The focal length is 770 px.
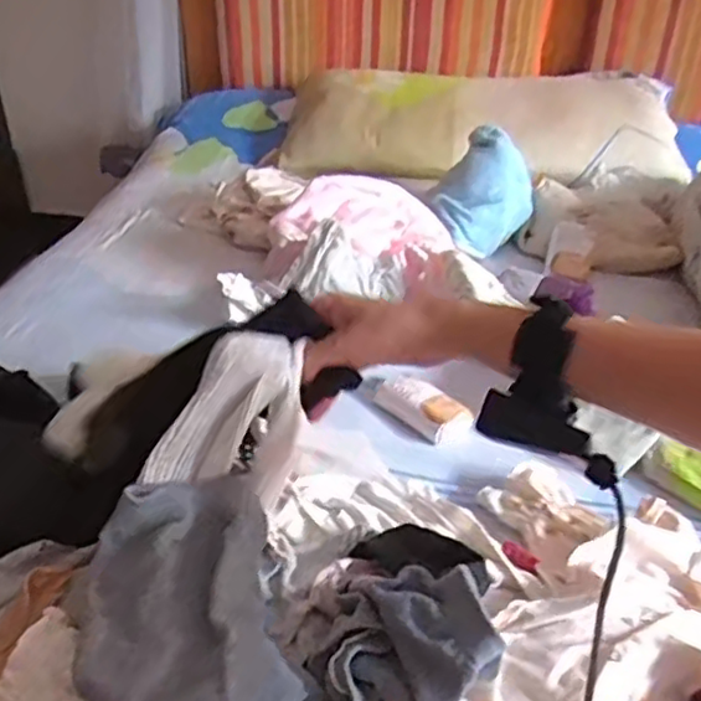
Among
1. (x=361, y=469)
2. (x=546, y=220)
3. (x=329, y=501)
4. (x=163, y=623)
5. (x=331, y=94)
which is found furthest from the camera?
(x=331, y=94)

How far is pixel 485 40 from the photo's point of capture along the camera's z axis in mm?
1541

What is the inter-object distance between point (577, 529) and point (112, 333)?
57.2 centimetres

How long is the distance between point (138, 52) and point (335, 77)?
1.325 feet

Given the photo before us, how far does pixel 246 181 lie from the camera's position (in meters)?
1.138

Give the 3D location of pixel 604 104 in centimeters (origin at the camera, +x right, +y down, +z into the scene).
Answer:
(44.8, -43.3, 136.0)

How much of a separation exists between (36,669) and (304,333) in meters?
0.266

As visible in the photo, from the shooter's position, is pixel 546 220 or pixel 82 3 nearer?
pixel 546 220

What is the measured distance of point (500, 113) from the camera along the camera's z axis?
1373mm

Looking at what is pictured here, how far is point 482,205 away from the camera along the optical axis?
3.573ft

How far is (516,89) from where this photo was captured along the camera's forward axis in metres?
1.373

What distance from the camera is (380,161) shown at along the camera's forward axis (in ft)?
4.361

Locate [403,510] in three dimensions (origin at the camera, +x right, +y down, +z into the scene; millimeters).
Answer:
(46, 138, 663)

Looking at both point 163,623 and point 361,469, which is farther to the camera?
point 361,469

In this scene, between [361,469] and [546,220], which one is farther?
[546,220]

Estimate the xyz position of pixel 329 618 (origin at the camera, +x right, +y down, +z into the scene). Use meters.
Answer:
(-0.015, 0.193, 0.555)

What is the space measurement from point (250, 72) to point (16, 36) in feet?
1.928

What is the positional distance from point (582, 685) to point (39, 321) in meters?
0.752

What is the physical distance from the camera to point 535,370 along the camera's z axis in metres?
0.491

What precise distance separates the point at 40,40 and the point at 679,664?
71.03 inches

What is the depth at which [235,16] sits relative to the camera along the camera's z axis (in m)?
1.562

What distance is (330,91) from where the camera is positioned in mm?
1495

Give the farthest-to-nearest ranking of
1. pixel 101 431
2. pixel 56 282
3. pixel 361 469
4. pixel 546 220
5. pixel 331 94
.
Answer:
1. pixel 331 94
2. pixel 546 220
3. pixel 56 282
4. pixel 361 469
5. pixel 101 431
